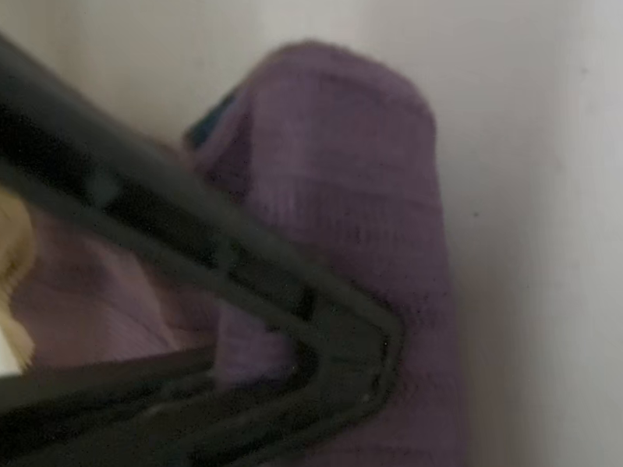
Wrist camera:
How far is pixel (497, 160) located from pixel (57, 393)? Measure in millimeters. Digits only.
75
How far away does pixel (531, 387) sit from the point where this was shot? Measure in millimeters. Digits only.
89
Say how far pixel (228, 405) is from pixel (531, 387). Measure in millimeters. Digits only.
54
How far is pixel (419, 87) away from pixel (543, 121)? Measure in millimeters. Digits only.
24
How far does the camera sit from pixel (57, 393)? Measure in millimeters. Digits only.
78
